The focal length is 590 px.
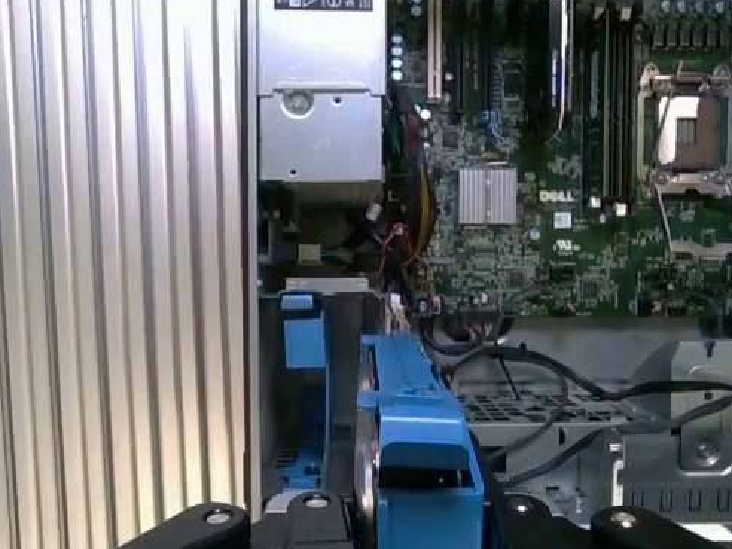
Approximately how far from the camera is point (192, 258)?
472 mm

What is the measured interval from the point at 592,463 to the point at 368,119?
9.71 inches

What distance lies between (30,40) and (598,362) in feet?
1.704

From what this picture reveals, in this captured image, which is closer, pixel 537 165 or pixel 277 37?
pixel 277 37

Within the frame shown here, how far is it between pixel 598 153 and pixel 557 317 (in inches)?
5.11

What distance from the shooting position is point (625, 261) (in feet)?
1.509

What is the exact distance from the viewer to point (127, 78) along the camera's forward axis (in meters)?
0.467

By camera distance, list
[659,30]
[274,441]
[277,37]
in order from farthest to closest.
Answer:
[659,30] → [274,441] → [277,37]

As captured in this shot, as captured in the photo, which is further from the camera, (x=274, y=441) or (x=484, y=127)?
(x=484, y=127)

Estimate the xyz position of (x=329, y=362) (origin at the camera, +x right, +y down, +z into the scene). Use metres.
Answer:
(-0.022, 0.052, 0.349)

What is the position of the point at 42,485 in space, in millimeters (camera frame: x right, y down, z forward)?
(-265, 173, 469)

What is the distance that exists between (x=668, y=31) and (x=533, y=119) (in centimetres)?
12.5

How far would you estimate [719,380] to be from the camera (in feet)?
1.234

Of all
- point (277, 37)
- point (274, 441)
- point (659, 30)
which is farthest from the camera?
point (659, 30)

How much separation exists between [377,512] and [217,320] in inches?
15.10

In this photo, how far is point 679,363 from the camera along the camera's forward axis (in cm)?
37.7

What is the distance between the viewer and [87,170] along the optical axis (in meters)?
0.466

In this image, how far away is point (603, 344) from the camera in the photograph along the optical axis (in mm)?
473

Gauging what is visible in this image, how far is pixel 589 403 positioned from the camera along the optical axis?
1.396 feet

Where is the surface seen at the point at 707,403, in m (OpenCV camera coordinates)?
(0.206, 0.078, 0.349)

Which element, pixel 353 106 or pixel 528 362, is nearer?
pixel 353 106

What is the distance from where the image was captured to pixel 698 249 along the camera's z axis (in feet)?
1.505

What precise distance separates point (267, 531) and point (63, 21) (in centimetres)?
48.6
